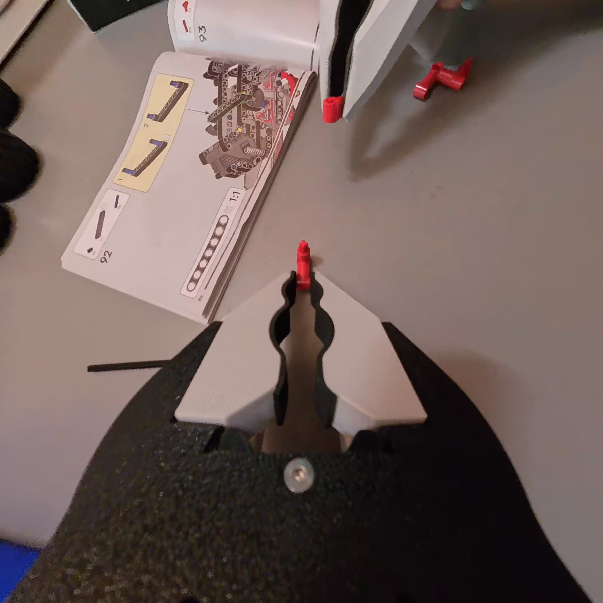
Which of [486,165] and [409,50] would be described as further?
[409,50]

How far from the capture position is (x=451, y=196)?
15.2 centimetres

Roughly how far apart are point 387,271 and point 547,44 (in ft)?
0.613

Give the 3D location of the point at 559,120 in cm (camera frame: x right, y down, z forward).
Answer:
(15.5, -10.9, 15.2)

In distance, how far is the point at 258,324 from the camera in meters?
0.095

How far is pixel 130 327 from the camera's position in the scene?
16.6 cm

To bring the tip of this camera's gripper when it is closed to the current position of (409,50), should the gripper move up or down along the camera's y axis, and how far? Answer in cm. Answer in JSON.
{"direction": "up", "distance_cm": 16.5}

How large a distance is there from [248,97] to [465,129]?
149 millimetres

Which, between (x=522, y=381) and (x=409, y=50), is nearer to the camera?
(x=522, y=381)

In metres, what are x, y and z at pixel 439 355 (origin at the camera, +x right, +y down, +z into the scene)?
(0.073, 0.028, 0.134)

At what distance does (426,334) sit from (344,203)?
3.67 inches

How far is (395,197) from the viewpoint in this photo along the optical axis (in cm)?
15.8

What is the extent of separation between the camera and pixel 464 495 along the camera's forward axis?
50 mm

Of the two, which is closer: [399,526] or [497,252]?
[399,526]

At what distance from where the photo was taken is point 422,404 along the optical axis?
68 millimetres

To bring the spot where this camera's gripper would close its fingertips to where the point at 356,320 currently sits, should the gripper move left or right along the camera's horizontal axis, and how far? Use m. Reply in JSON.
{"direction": "right", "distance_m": 0.021}

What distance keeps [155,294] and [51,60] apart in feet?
0.910

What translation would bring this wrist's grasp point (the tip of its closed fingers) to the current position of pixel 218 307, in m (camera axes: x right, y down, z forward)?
(-0.053, 0.019, 0.008)

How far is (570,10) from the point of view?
16.8cm

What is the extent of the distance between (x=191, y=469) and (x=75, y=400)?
165mm

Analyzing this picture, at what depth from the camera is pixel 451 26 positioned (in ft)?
0.589

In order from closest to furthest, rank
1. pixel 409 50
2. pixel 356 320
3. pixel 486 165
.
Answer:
1. pixel 356 320
2. pixel 486 165
3. pixel 409 50

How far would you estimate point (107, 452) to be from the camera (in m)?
0.057

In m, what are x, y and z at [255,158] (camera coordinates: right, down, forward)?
(-0.032, -0.099, 0.175)

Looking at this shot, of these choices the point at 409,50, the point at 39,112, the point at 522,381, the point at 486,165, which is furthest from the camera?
the point at 39,112

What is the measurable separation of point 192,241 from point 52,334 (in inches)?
4.56

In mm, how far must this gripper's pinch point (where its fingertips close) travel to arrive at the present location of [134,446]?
113
